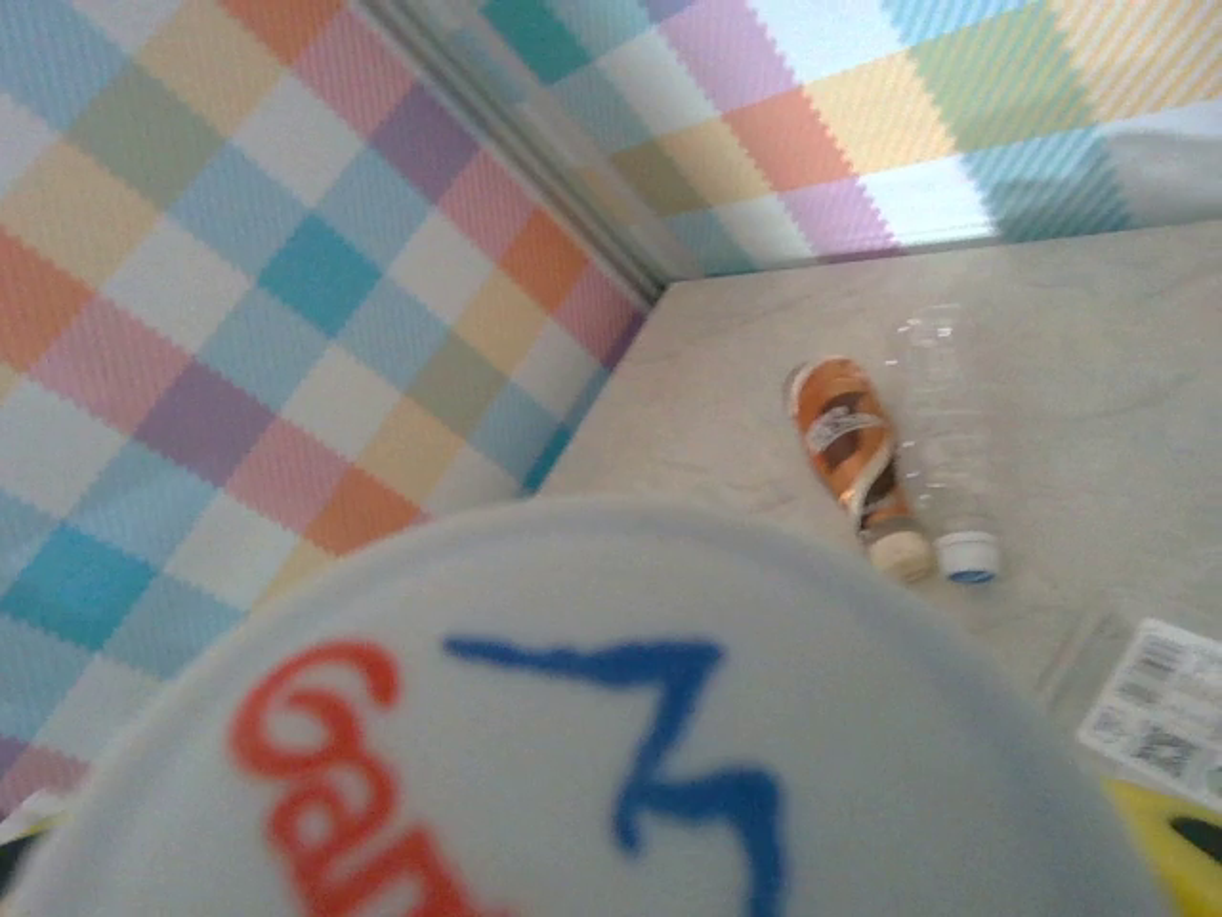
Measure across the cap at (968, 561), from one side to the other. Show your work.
Actual size ≈ 2.7 cm
Opposite edges: (968, 532), (968, 581)
Size in the image = 581 - 532 = 49 px
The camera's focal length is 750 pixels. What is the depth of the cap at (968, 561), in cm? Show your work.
Depth = focal length * actual size / size in the image = 750 * 2.7 / 49 = 41.3 cm
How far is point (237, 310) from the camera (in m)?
0.679
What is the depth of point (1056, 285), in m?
0.497
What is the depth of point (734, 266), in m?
0.795
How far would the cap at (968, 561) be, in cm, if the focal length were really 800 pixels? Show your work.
Depth = focal length * actual size / size in the image = 800 * 2.7 / 49 = 44.1 cm
